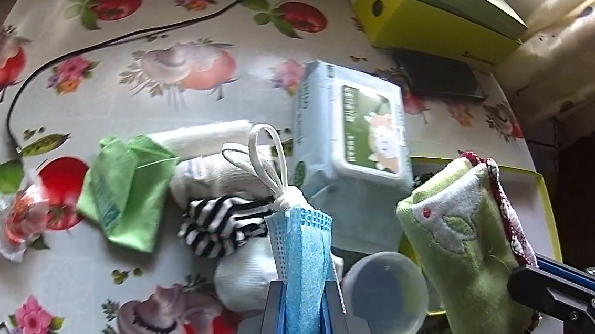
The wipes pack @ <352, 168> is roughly 10 cm across.
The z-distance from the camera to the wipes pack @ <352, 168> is 24 cm.
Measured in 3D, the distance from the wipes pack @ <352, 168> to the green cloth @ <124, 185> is 18 cm.
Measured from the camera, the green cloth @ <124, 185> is 22 cm away.
